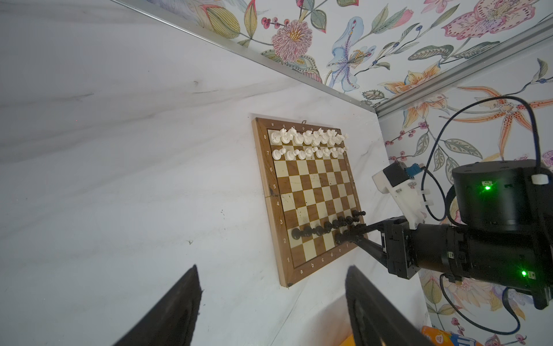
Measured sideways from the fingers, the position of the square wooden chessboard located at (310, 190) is 2.7 in to the right.
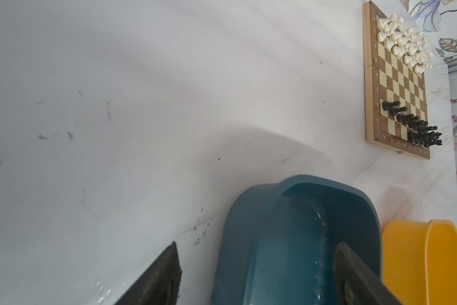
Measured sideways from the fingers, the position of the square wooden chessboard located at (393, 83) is 10.1 in to the right.
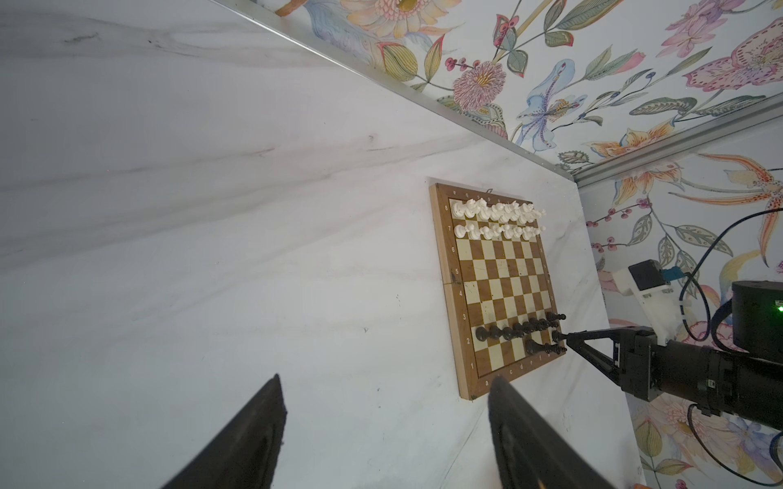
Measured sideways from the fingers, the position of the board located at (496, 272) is 6.0 in to the right.
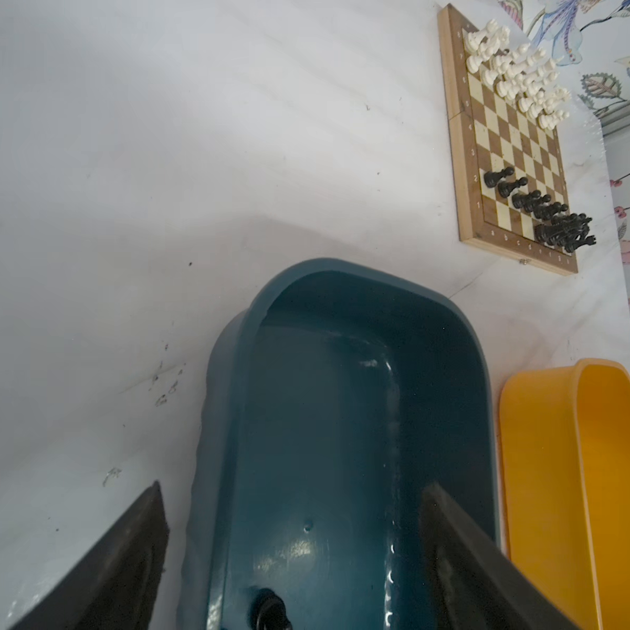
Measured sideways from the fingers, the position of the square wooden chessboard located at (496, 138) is 8.7 in to the right.
